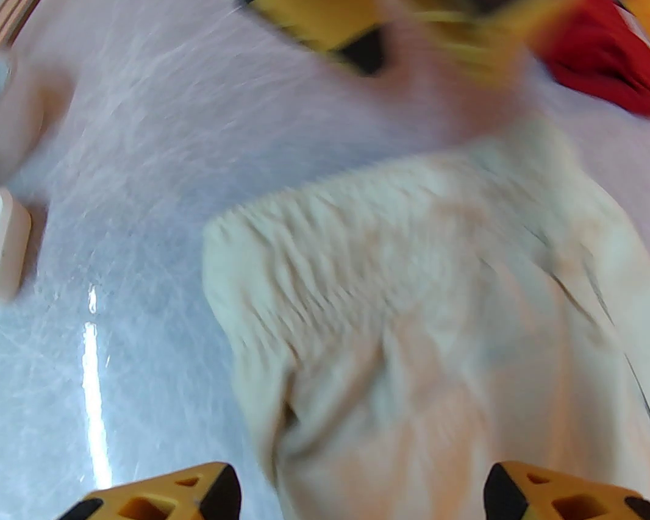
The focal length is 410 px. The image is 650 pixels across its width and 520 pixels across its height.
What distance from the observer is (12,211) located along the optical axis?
0.158 m

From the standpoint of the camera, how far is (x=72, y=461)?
140mm

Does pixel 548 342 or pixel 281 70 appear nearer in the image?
pixel 548 342

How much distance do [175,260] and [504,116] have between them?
219mm

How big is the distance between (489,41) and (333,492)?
166mm

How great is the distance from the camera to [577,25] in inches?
9.07

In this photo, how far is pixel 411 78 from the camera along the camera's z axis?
238mm

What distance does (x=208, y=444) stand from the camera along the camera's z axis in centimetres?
15.4

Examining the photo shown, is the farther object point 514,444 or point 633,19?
point 633,19

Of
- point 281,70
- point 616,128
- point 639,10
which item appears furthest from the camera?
point 639,10

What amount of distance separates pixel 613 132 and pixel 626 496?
0.316m

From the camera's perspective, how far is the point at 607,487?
6.0 centimetres

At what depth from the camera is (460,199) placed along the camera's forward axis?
0.196m

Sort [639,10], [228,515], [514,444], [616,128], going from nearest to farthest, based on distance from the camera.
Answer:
[228,515] < [514,444] < [616,128] < [639,10]

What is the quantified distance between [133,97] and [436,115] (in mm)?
182

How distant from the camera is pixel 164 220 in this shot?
0.184 meters

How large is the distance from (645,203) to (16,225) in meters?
0.419

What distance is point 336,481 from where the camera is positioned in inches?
5.94

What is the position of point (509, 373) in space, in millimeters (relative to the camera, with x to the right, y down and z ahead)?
(87, 54, 175)

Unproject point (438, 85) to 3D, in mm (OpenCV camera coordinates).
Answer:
(72, -113, 240)

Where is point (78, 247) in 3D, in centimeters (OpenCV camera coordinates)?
(-12.2, -0.7, 17.3)

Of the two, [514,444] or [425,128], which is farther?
[425,128]
